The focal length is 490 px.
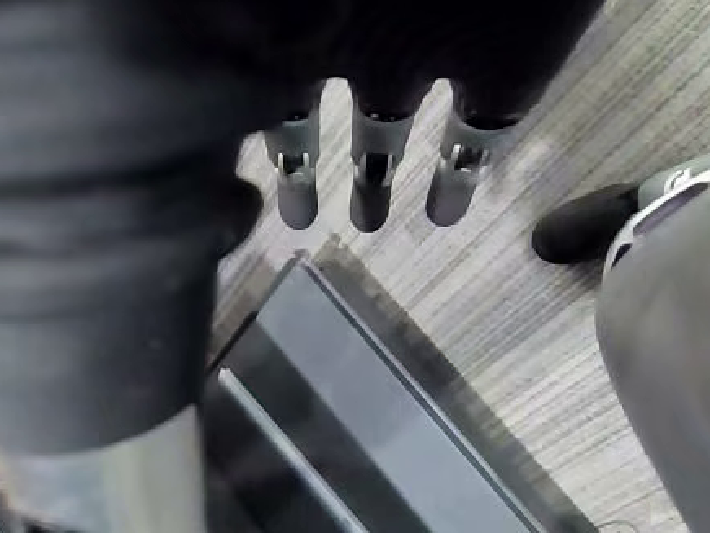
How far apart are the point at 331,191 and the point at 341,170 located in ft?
0.10

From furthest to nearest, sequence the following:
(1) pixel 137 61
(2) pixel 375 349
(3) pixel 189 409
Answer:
(2) pixel 375 349 → (3) pixel 189 409 → (1) pixel 137 61

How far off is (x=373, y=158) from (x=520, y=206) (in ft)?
1.60

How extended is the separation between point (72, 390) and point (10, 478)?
0.064 feet

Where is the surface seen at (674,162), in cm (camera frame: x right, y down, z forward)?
(32.1, -10.3, 55.7)

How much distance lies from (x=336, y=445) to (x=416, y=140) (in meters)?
0.39

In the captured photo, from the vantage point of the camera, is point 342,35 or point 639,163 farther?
point 639,163

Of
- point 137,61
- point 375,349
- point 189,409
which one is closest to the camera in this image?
point 137,61

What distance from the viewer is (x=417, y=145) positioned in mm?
650

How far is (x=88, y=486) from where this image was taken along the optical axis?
0.06m

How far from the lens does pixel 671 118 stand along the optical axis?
1.825 feet

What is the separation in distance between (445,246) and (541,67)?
0.56 metres

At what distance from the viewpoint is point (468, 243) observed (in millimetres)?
637

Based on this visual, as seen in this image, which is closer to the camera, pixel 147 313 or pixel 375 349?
pixel 147 313

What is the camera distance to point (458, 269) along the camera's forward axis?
643mm

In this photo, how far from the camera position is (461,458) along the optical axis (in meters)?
0.52

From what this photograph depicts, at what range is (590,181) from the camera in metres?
0.58

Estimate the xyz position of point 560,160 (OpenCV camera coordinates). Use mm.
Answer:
(225, -114, 594)

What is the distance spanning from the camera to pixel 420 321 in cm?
66.5

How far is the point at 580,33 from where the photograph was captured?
92 millimetres

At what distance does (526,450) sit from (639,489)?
12.0 centimetres

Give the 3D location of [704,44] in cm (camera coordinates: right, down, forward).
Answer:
(33.4, -21.1, 54.2)

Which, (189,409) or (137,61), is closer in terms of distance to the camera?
(137,61)
